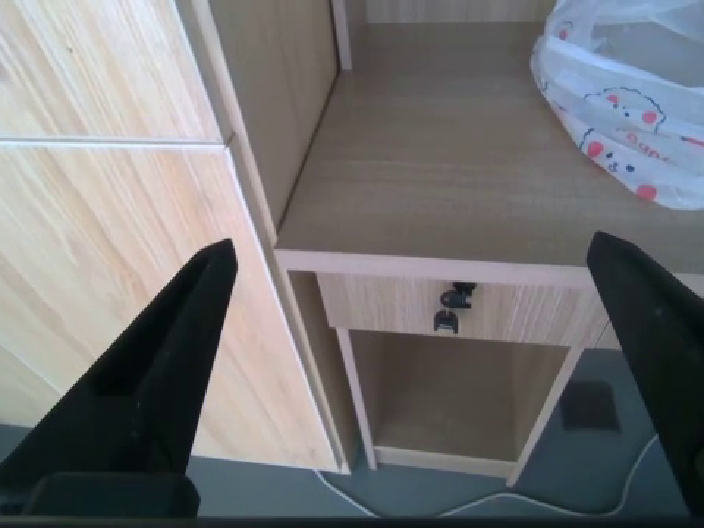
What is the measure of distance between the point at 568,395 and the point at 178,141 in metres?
0.941

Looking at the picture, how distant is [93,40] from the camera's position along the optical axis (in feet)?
1.006

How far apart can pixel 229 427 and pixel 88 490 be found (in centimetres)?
76.6

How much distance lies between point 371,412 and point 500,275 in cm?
46.8

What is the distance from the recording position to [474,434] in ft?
2.793

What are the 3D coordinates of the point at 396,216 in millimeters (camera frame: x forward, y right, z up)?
(446, 42, 44)

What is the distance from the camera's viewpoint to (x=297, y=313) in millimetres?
520

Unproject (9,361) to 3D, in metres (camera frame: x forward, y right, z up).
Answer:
(0.696, -0.493, -0.141)

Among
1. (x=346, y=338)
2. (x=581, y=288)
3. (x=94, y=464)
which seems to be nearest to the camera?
(x=94, y=464)

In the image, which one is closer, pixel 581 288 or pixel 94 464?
pixel 94 464

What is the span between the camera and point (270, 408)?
27.44 inches

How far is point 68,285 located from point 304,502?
0.616 m

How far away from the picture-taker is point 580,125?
462mm

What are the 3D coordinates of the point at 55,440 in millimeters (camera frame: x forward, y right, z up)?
(74, -46, -27)

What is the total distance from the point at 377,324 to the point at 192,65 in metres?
0.312

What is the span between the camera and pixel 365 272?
0.429 m

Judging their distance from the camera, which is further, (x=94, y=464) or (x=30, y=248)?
(x=30, y=248)

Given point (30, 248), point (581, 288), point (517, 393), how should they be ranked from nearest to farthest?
point (581, 288) → point (30, 248) → point (517, 393)

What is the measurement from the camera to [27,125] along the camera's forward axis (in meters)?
0.364

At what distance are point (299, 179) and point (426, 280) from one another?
164 millimetres

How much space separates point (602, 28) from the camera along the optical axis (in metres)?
0.568

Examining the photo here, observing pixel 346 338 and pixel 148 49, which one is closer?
pixel 148 49

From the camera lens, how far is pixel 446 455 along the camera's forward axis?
840 millimetres
